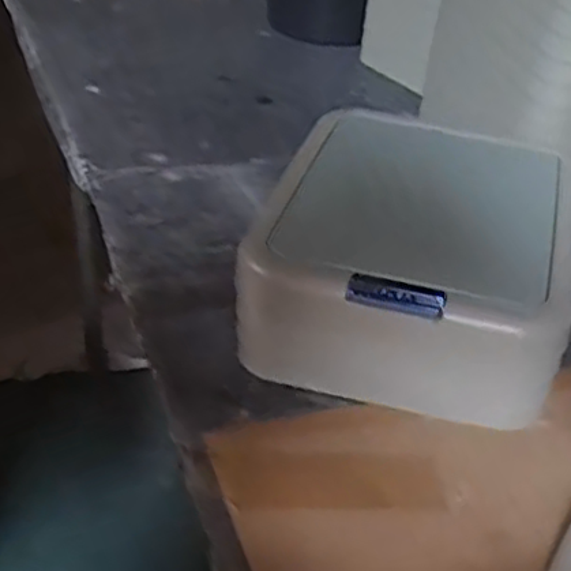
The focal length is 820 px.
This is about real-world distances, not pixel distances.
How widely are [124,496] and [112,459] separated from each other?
0.08m

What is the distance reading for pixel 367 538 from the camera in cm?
43.4

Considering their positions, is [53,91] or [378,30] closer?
[53,91]

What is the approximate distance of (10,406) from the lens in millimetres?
1563

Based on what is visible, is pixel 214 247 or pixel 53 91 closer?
pixel 214 247

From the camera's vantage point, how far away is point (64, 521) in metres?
1.37

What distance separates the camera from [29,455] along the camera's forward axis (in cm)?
144.3

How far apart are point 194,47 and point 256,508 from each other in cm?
85.2

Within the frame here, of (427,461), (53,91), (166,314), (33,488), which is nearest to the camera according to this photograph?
(427,461)

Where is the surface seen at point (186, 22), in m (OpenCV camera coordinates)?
(-0.138, -0.371, 1.212)

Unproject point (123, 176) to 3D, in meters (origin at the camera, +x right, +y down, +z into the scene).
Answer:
(-0.156, -0.104, 0.822)

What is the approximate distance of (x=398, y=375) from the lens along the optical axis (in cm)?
50.5

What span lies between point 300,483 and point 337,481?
22 millimetres

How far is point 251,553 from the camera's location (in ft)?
1.37

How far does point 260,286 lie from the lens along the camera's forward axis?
52.2cm

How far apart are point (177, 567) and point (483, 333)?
3.319ft

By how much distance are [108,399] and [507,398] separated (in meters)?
1.19

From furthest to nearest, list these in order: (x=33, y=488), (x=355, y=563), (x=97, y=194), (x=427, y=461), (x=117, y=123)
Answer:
(x=33, y=488) > (x=117, y=123) > (x=97, y=194) > (x=427, y=461) > (x=355, y=563)

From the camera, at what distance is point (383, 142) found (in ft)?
2.05

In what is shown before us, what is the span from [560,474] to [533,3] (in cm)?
59.1

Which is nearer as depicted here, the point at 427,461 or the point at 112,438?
the point at 427,461

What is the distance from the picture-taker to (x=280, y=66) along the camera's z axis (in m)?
1.12

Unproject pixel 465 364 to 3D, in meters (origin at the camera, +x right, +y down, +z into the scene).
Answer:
(0.110, 0.048, 0.488)
